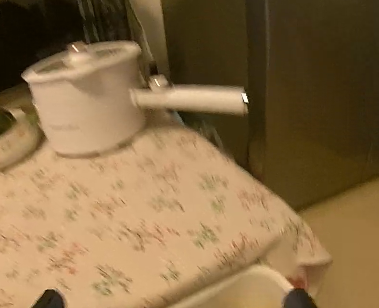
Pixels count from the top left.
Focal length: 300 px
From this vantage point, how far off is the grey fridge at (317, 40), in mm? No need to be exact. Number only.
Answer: 534
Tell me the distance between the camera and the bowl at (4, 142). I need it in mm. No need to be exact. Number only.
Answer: 530
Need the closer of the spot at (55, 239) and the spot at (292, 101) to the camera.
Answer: spot at (55, 239)
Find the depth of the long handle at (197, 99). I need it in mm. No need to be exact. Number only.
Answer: 511
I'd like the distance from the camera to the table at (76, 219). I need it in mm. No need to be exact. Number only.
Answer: 406
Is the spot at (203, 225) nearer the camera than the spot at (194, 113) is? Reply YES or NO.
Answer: YES
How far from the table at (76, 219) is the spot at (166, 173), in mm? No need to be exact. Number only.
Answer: 162
